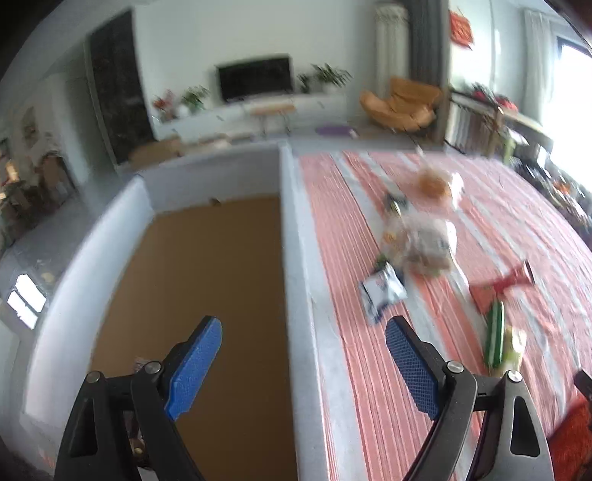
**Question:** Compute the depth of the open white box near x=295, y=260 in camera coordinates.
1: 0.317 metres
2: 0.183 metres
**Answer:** 2

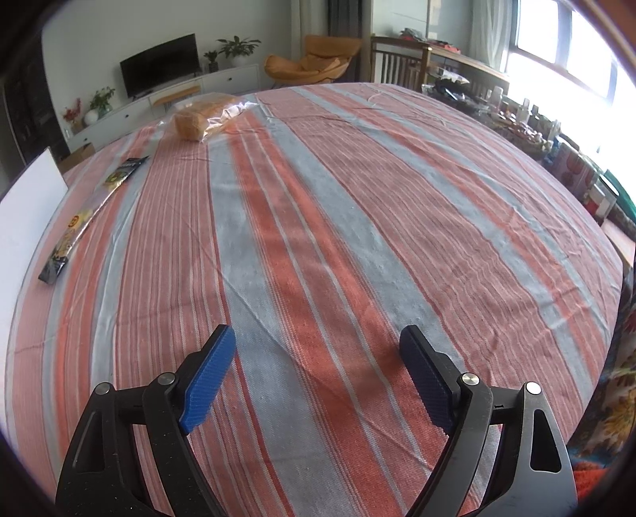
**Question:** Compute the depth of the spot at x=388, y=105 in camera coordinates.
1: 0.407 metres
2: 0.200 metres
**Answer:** 1

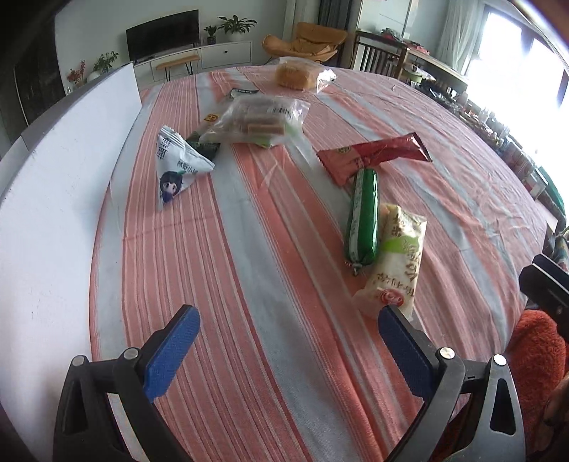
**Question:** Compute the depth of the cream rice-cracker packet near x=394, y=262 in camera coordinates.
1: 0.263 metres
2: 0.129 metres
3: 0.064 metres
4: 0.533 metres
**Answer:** 2

